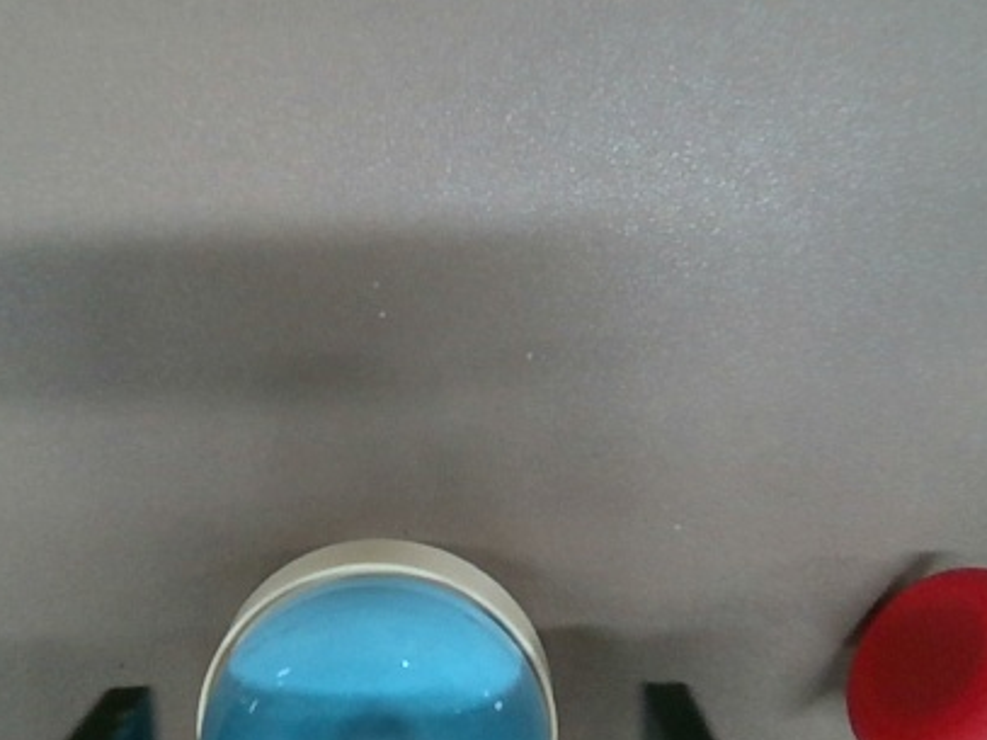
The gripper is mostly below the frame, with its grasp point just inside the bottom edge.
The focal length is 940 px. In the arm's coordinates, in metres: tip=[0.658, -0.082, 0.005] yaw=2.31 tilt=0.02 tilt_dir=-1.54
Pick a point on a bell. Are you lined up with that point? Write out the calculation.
Bell: at (377, 738)
Where the gripper would land: (396, 712)
Offset right in the picture ≈ -0.002 m
Offset up in the picture ≈ 0.007 m, after correcting for the viewing angle (in raw pixels, the point is below the landing spot)
Picture right, in the arm's axes = (cos(yaw), sin(yaw)) = (cos(2.31), sin(2.31)) = (-0.674, 0.739)
Picture up, in the arm's axes = (-sin(yaw), cos(yaw)) = (-0.739, -0.674)
Move = offset right × picture right + offset up × picture up = -0.002 × (-0.674, 0.739) + 0.007 × (-0.739, -0.674) = (-0.004, -0.006) m
New position = tip + move = (0.658, -0.082) + (-0.004, -0.006) = (0.654, -0.088) m
Distance to move = √((-0.004)² + (-0.006)²) = 0.007 m
Lined up (within 0.02 m)? 0.007 < 0.02, so yes
